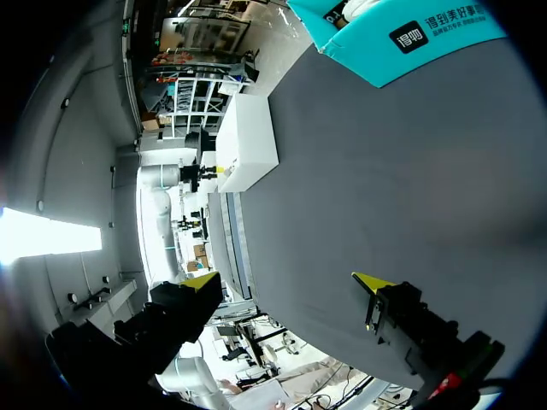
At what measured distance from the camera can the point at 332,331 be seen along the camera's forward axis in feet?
1.418

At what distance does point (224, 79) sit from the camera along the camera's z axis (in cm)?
247.8

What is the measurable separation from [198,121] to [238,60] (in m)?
2.121

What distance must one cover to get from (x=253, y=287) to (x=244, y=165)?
754 mm

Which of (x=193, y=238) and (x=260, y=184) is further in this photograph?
(x=193, y=238)

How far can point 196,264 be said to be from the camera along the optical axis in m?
3.915

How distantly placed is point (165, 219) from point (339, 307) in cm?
71.8

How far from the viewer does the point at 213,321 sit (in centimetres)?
173.8

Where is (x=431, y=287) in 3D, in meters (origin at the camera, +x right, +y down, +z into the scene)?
(0.247, 0.132, 0.210)

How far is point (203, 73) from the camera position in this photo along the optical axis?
2.157 meters

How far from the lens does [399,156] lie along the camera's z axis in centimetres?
25.6

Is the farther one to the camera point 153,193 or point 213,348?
point 213,348

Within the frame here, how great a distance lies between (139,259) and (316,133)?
4.986 m

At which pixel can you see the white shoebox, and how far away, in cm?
[246, 141], 54.0 cm

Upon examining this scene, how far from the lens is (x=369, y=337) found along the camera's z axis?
31.7cm

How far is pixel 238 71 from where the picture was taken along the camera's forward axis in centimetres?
238.5

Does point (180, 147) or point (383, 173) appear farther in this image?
point (180, 147)

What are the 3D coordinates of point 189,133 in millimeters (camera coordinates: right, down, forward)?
(-2529, -1998, 3879)

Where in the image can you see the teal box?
[402,34]
